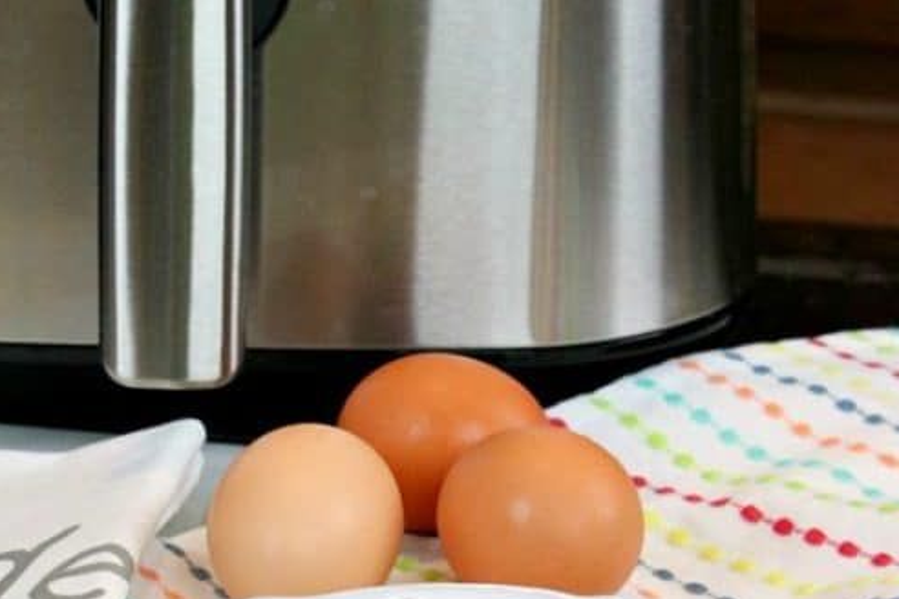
point [561, 42] observed depth (centimetres) = 95.0
the brown egg near [433, 420] to point [159, 271] straight line (centimetres) = 12.9
distance from camera to the brown egg near [433, 420] (centimetres) = 89.7
point [320, 351] ↔ the air fryer handle near [172, 152] distance (centimetres) = 17.6
